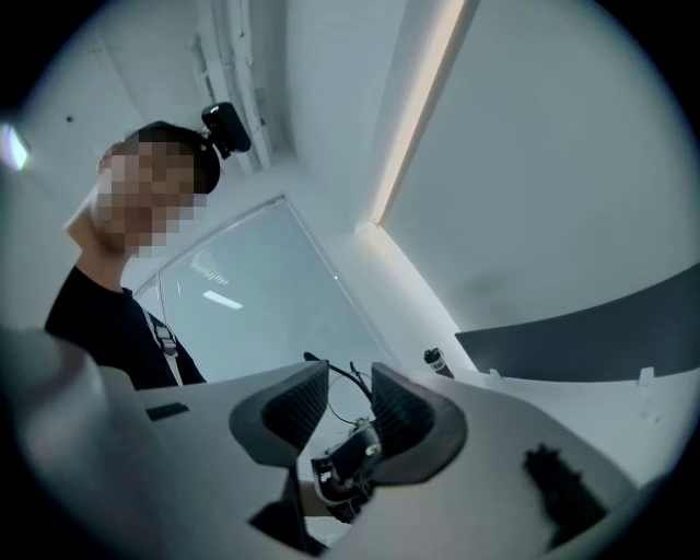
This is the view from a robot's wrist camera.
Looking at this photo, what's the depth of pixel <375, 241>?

0.993 m

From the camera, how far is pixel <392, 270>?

0.935 m

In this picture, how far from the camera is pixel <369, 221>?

0.988 m

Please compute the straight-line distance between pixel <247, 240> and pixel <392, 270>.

0.951 m

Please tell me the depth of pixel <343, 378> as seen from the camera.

0.759 m

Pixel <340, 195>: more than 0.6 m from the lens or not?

Yes

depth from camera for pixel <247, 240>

0.976 m

